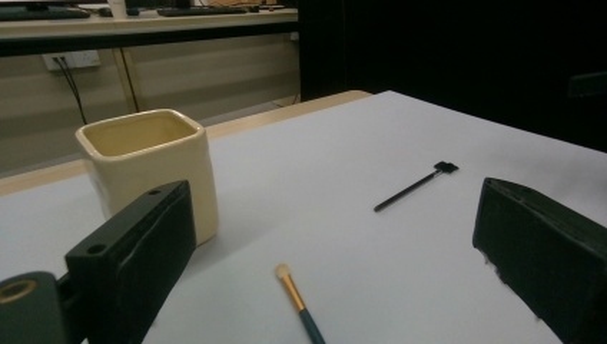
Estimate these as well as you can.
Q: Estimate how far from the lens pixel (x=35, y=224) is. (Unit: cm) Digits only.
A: 31.3
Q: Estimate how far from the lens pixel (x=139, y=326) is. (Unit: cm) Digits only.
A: 6.5
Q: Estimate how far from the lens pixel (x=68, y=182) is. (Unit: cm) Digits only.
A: 37.6
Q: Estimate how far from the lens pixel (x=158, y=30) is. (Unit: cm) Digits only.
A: 100.2
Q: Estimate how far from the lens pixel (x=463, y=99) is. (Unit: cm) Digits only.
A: 110.1
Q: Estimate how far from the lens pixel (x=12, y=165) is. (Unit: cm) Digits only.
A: 116.4
